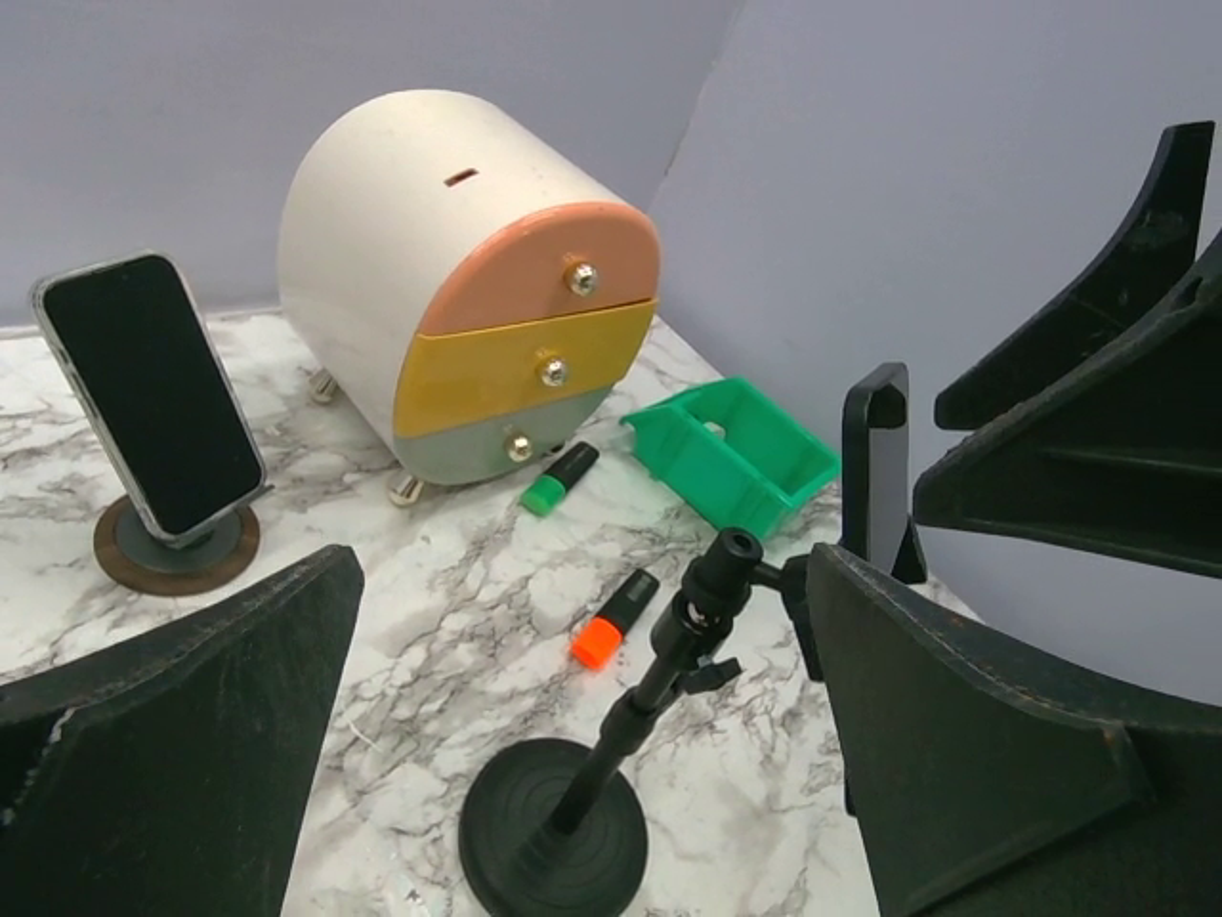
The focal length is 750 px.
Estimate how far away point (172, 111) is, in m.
0.53
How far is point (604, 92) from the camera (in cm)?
77.5
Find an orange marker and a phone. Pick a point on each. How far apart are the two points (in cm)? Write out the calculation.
Orange marker: pixel (600, 639), depth ≈ 53.5 cm
Phone: pixel (121, 325), depth ≈ 38.3 cm
Gap in the image plane ≈ 31.3 cm
Depth gap = 53.5 - 38.3 = 15.2 cm
Straight-line distance = sqrt(gap in the image plane^2 + depth gap^2) = sqrt(31.3^2 + 15.2^2) = 34.8 cm
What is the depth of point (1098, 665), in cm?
71.3
